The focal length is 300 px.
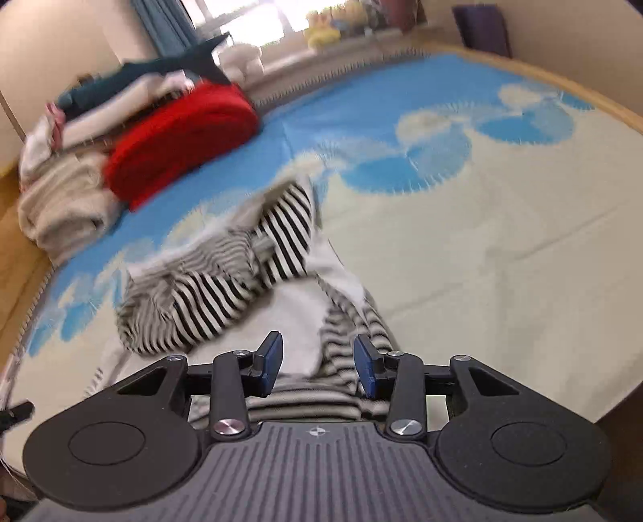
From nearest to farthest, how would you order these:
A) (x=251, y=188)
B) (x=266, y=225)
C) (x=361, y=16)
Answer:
(x=266, y=225) → (x=251, y=188) → (x=361, y=16)

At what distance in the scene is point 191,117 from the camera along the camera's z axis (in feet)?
2.706

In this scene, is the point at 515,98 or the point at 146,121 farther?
the point at 146,121

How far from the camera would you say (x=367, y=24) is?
111.9cm

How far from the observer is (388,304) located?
0.344 m

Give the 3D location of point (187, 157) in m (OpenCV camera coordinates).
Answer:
(-0.447, -0.391, 0.921)

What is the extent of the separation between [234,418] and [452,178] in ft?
1.620

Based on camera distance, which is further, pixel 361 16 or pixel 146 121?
pixel 361 16

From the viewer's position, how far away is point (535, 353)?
0.752ft

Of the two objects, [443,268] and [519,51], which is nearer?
[443,268]

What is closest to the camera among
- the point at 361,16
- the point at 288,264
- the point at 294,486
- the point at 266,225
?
the point at 294,486

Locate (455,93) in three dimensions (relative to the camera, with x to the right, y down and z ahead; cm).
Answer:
(37.7, -48.2, 65.5)

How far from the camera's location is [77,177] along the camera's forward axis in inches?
34.29

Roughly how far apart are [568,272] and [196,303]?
1.597ft

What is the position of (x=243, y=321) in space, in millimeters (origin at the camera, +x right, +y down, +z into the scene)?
(-100, 69, 397)

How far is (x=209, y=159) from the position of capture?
956 mm

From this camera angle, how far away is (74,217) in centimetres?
89.3

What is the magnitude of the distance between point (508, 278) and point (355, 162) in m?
0.399

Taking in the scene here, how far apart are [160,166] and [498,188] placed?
100.9cm

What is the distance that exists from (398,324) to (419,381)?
0.825ft

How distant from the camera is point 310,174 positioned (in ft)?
2.046

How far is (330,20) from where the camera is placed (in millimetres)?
1109

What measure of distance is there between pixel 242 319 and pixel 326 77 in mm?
1290
